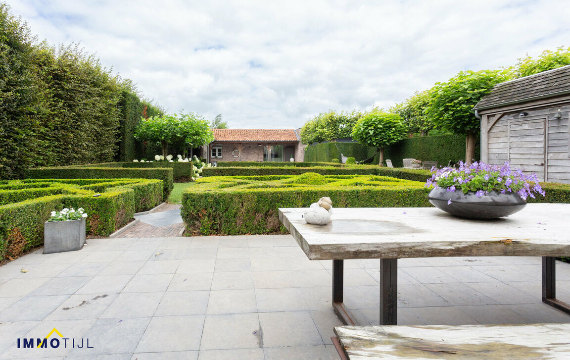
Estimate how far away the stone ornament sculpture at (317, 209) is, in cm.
175.9
